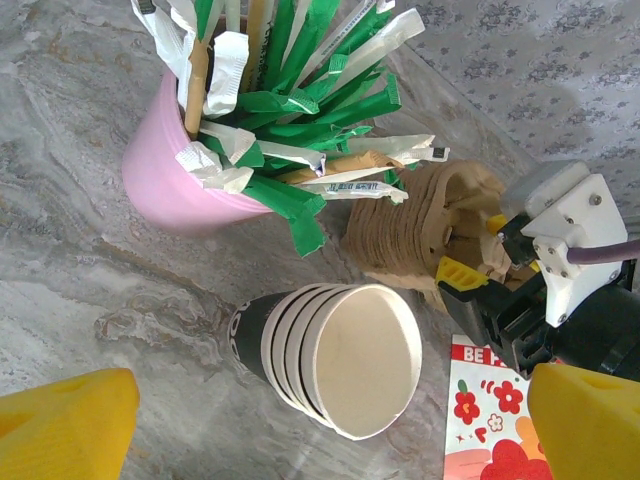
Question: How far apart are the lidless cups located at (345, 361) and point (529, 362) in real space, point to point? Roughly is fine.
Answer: 5 in

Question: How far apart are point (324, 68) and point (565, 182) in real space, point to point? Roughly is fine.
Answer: 6 in

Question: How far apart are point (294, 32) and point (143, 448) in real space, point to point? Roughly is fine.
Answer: 12 in

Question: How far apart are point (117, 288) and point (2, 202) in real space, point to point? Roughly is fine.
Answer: 4 in

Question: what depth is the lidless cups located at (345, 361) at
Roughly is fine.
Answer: 12 in

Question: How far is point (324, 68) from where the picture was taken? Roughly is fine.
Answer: 9 in

